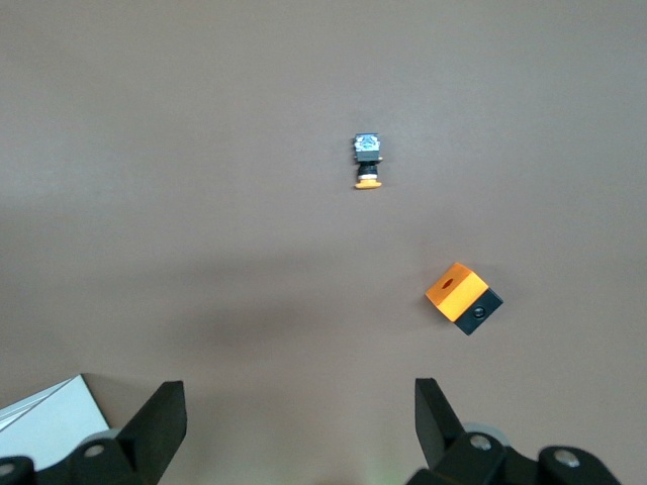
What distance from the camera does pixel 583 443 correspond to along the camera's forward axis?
660 mm

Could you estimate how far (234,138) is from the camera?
0.596m

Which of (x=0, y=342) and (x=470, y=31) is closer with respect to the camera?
(x=470, y=31)

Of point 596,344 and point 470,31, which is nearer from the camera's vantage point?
point 470,31

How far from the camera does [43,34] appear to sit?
580 millimetres

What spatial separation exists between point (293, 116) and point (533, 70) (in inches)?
14.21

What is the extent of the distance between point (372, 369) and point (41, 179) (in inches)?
24.08

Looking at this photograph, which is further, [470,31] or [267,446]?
[267,446]

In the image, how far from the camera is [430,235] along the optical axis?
613mm

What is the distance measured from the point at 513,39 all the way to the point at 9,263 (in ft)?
2.818

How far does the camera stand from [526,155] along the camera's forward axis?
23.26 inches

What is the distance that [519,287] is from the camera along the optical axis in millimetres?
622

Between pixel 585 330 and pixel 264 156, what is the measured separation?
23.10 inches

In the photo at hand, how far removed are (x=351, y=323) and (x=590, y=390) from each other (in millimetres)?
416

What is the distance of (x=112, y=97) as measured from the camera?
0.591m

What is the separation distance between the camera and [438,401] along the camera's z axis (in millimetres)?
126

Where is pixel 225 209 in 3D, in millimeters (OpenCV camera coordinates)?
(-157, -54, 613)

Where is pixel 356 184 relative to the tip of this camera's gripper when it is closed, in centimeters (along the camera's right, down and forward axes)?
(5.6, -14.9, 42.1)

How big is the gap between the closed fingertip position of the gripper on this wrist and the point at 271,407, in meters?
0.550

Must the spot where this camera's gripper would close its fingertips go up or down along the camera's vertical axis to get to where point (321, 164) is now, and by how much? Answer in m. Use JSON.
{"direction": "up", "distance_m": 0.182}

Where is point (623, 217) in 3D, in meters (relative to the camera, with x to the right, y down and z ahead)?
(0.462, -0.041, 0.602)

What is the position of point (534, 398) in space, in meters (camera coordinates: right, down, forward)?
(0.349, 0.259, 0.649)

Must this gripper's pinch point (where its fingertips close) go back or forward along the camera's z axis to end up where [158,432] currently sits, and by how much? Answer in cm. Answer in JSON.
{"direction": "back", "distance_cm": 3.8}

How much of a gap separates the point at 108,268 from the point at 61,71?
1.013ft

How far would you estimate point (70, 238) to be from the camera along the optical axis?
0.625m
